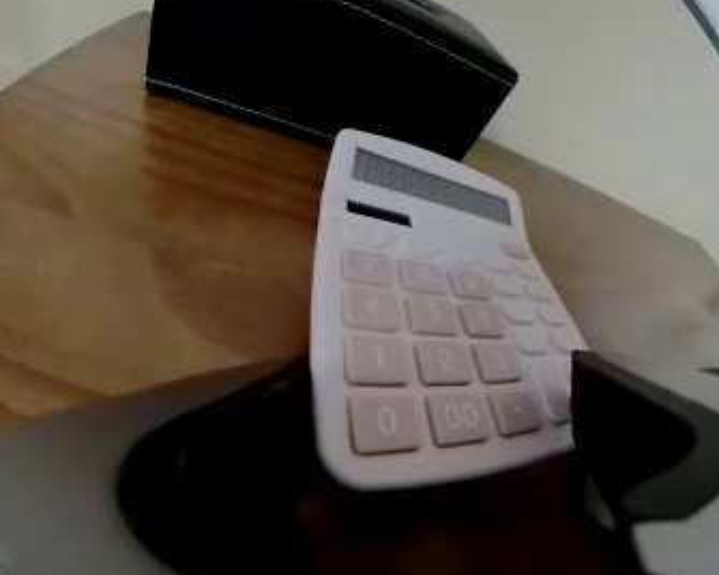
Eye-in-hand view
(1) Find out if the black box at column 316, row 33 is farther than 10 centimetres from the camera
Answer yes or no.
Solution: Yes.
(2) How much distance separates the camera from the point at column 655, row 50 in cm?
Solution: 18.3 centimetres.
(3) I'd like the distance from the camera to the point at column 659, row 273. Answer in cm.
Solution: 27.3 centimetres.
